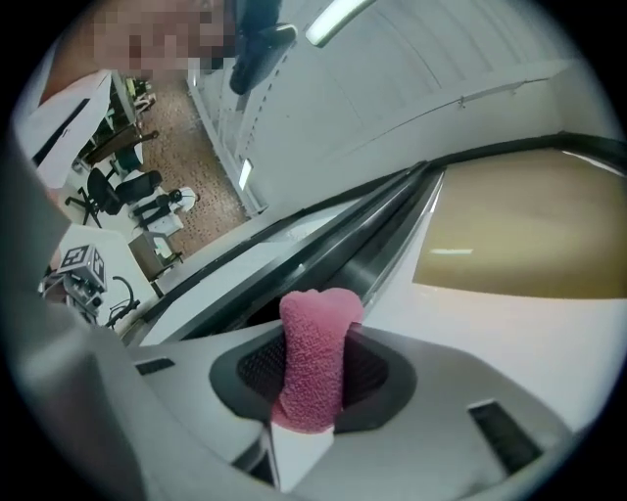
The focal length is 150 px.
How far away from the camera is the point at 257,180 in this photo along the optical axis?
3.035 m

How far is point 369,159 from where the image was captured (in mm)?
1087

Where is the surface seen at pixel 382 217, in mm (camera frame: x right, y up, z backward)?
(152, 66, -313)

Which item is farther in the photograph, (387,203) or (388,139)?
(388,139)

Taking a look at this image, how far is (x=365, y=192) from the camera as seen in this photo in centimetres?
125.6

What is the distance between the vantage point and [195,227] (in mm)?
2989

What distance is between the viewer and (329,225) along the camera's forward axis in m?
0.325

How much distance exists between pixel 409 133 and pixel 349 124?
1.697 ft

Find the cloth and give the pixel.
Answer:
[318, 328]

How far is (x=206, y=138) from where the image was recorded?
2.890 metres

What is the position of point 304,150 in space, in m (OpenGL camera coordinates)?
(-0.123, 1.143, -1.570)

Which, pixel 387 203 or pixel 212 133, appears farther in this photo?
pixel 212 133

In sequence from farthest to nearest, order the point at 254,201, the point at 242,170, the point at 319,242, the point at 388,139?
1. the point at 254,201
2. the point at 242,170
3. the point at 388,139
4. the point at 319,242

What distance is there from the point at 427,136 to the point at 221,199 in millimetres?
4060

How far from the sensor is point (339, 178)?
4.711 feet

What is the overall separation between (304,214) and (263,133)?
4.981 ft

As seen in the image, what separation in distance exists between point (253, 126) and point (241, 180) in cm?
110.0

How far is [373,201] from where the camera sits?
374mm
